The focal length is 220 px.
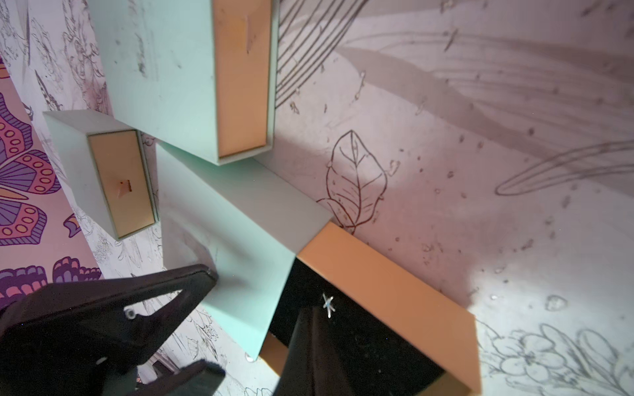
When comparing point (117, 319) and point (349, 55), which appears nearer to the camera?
point (349, 55)

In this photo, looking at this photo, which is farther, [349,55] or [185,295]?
[185,295]

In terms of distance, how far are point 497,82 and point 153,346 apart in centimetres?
20.4

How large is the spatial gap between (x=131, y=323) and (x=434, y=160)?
0.180 m

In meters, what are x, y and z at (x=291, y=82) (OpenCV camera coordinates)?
(-0.009, -0.048, 0.104)

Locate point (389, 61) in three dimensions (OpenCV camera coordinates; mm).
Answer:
(29, -45, 81)

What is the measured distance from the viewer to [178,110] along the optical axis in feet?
0.315

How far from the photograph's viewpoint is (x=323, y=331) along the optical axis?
0.079m

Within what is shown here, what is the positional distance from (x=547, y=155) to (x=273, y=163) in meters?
0.109

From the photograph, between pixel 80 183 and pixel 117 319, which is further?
pixel 80 183

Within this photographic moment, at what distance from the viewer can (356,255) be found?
97 mm

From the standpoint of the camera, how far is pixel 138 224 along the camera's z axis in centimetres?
21.2

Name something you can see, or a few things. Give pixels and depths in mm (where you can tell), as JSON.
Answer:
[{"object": "star earring", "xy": [329, 305]}, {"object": "pulled-out drawer", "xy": [377, 270]}, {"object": "mint sleeve", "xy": [240, 246], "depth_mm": 103}]

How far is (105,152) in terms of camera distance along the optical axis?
0.574ft

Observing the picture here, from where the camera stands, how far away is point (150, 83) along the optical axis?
0.101 m

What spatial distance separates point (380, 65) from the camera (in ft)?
0.273

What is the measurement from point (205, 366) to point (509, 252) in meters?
0.122

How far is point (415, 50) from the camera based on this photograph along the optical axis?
0.076 m
